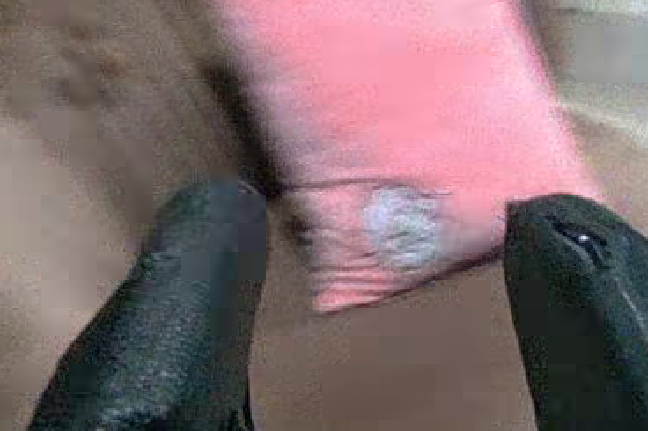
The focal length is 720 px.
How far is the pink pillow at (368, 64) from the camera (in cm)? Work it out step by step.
Real span ~ 24.9 cm
Opposite edges: (258, 108), (518, 6)
Span in the image = sqrt((518 - 258)**2 + (108 - 6)**2) = 279 px
Depth = focal length * real span / span in the image = 720 * 24.9 / 279 = 64.3 cm
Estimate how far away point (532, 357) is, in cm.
9.0
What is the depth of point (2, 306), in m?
0.48
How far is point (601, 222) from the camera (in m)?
0.08
